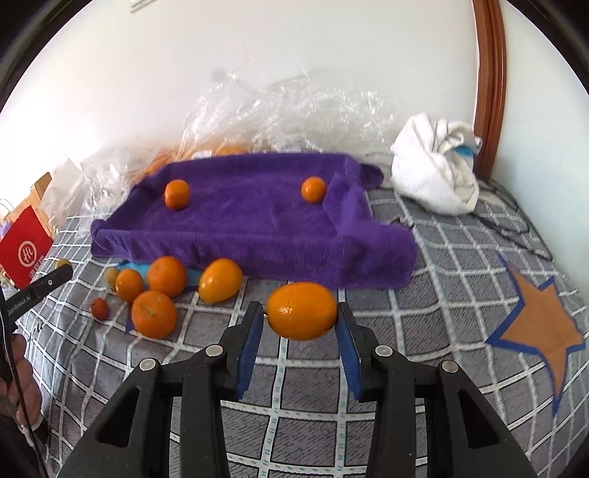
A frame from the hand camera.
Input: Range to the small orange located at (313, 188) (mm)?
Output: ~260 millimetres.
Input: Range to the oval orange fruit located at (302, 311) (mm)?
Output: ~102 millimetres.
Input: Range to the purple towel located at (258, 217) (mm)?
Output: ~258 millimetres.
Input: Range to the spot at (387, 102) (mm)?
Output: ~330 millimetres.
